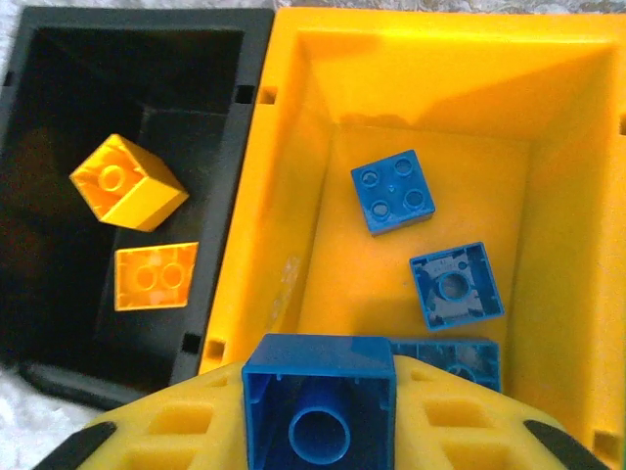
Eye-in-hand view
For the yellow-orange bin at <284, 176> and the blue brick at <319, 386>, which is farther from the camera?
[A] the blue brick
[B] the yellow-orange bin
B
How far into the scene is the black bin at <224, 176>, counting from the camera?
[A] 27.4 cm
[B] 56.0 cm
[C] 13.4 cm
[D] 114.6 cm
C
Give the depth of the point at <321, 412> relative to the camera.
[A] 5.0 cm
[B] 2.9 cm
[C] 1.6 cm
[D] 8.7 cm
D
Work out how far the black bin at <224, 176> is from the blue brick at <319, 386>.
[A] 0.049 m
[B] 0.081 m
B
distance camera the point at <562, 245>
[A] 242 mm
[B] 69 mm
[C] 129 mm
C
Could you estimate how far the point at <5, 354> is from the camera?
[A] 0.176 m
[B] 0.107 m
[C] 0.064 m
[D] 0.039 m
A
